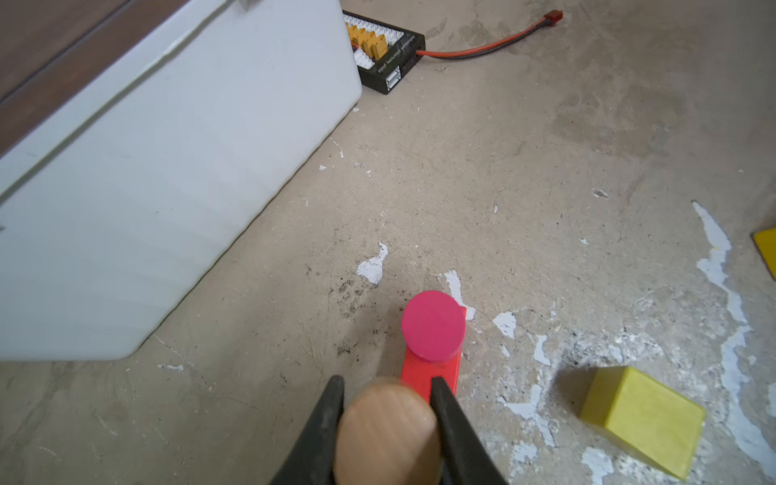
### Estimate the distance that separates the round pink wood block at x=434, y=325 and the round tan wood block at x=389, y=433. [mm] Number only.
57

### How wide does the hand have to open to take the round pink wood block at x=434, y=325? [mm] Number only.
29

### I need to know which is nearer the camera, the round pink wood block at x=434, y=325 or the round tan wood block at x=389, y=433.
round tan wood block

